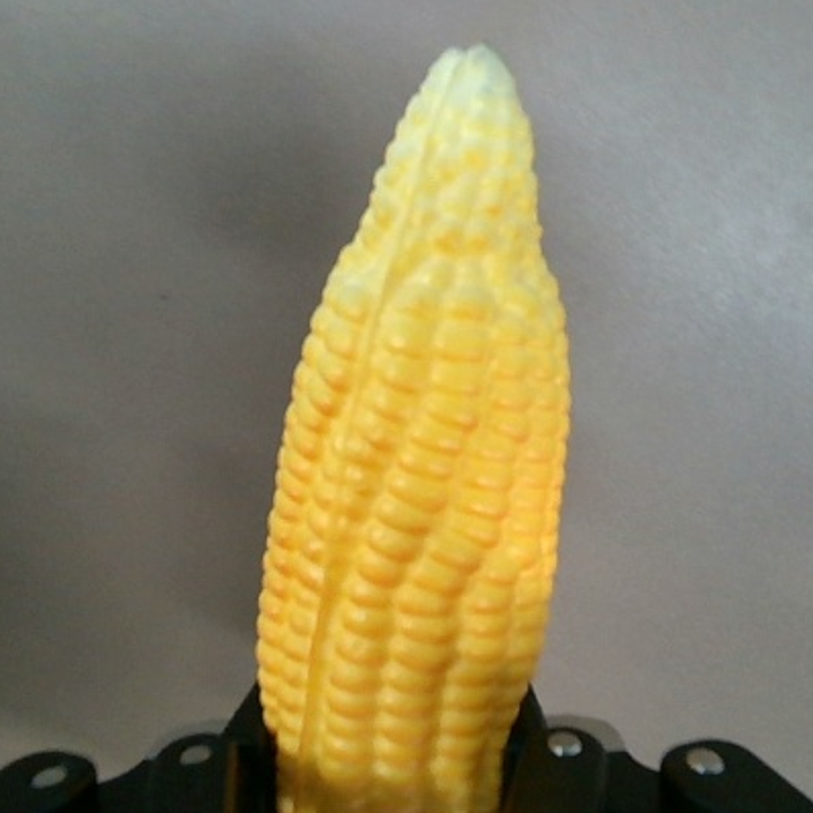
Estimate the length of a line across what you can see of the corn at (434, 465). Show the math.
Real size ≈ 3.9 cm
Edge pixels: (282, 450), (560, 479)
Size in the image = √((560 - 282)² + (479 - 450)²) = 280 px
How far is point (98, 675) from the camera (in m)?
0.285
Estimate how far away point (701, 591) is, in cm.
25.6
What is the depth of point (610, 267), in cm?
23.4
